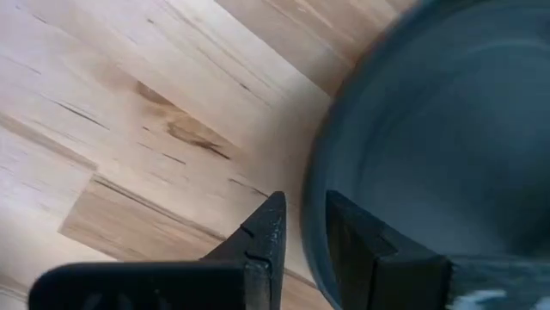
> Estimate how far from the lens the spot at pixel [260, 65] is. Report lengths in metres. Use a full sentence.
The z-distance from the camera to the spot at pixel [260, 65] is 0.120 metres.
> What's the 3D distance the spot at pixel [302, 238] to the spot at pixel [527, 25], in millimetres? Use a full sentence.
The distance separating the spot at pixel [302, 238] and the spot at pixel [527, 25] is roughly 145 millimetres.
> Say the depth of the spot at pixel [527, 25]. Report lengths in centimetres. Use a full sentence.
From the lens, the spot at pixel [527, 25] is about 12.2 centimetres away.
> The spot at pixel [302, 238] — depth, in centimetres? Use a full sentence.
From where the picture was taken, the spot at pixel [302, 238] is about 15.4 centimetres away.
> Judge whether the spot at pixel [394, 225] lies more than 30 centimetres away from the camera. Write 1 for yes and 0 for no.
0
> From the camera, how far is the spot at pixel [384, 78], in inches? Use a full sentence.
The distance from the camera to the spot at pixel [384, 78] is 4.9 inches.
